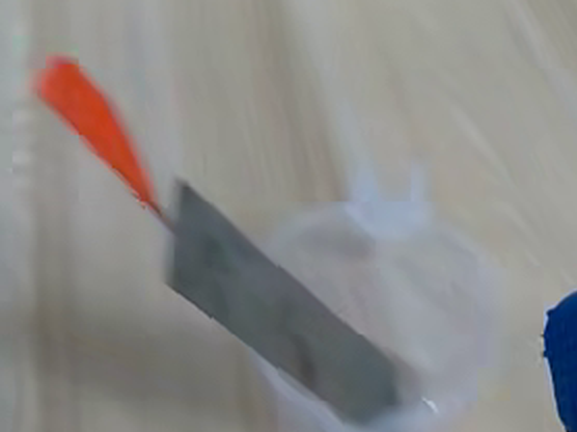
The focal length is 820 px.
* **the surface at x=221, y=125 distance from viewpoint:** 48 centimeters
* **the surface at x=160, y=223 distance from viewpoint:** 42 centimeters
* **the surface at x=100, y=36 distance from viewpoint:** 53 centimeters
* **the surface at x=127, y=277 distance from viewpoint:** 41 centimeters
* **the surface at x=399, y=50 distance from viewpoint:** 52 centimeters
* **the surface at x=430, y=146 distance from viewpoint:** 46 centimeters
